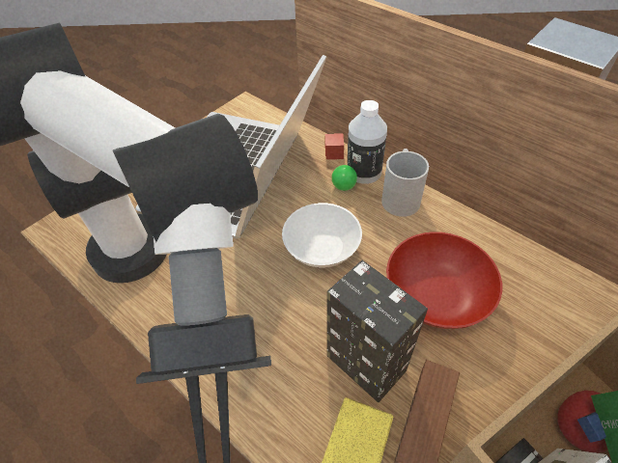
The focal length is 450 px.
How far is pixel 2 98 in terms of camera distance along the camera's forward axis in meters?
0.429

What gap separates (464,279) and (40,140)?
60.5cm

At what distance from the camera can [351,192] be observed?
84.9cm

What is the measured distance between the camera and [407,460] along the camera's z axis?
52.0 centimetres

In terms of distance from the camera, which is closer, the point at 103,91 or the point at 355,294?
the point at 103,91

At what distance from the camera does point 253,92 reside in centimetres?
239.0

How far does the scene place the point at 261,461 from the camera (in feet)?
1.846

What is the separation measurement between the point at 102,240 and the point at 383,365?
457 mm

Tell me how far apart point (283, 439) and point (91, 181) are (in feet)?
1.358

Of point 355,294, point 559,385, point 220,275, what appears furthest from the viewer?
point 559,385

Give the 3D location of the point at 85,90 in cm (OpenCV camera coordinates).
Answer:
(-21.1, -13.4, 43.3)

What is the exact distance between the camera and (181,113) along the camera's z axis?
229.1 centimetres

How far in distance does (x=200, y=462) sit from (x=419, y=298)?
40.0cm

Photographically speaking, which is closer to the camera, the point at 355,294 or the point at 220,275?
the point at 220,275

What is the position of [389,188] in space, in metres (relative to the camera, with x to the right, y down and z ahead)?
(0.139, -0.074, 0.773)

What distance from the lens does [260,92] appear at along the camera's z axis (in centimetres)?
238.9

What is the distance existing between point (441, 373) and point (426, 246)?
21.7 centimetres

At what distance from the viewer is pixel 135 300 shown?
2.350 ft

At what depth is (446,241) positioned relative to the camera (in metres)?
0.722

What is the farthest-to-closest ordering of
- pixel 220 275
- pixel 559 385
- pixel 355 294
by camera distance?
pixel 559 385 → pixel 355 294 → pixel 220 275

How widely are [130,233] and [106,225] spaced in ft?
0.144

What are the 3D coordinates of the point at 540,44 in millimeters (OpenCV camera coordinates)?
(925, -747, 1781)
